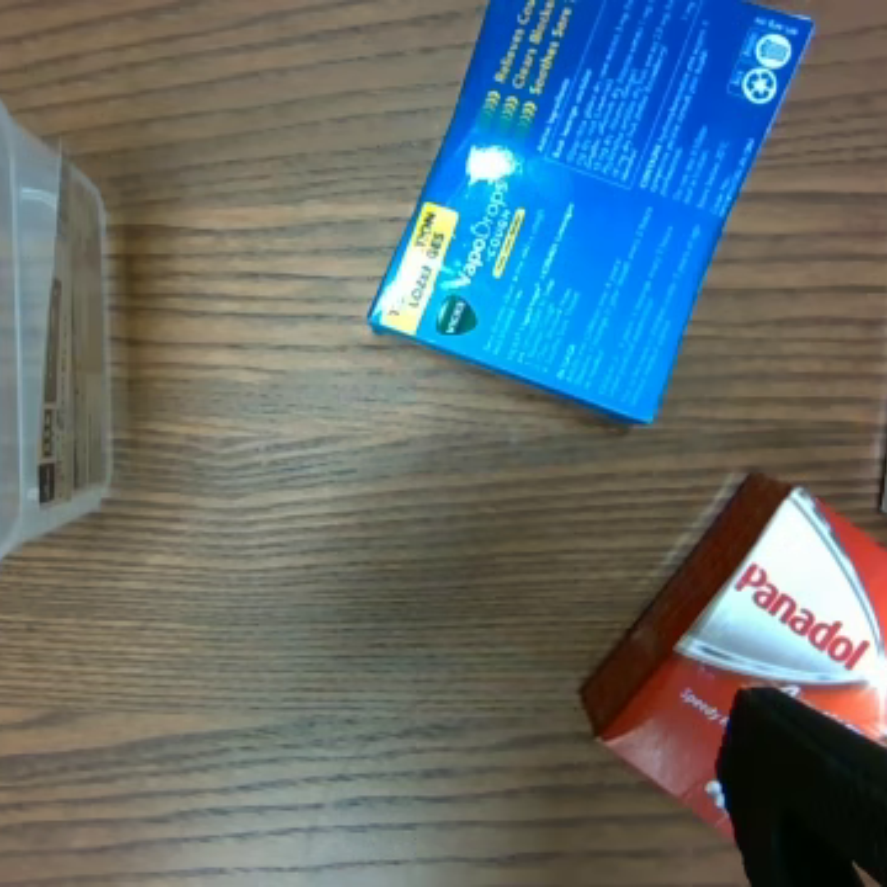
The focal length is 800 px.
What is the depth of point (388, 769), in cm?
25.7
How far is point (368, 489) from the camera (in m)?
0.25
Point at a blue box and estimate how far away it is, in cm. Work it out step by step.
Position in the image: (624, 89)
Opposite edges: (455, 121), (724, 226)
Size in the image = sqrt((724 - 455)^2 + (226 - 121)^2) = 289 px
Physical size: about 7.6 cm
Depth = focal length * physical size / size in the image = 800 * 7.6 / 289 = 21.0 cm
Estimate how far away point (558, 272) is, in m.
0.21
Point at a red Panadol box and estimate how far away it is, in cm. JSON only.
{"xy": [794, 612], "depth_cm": 20.9}
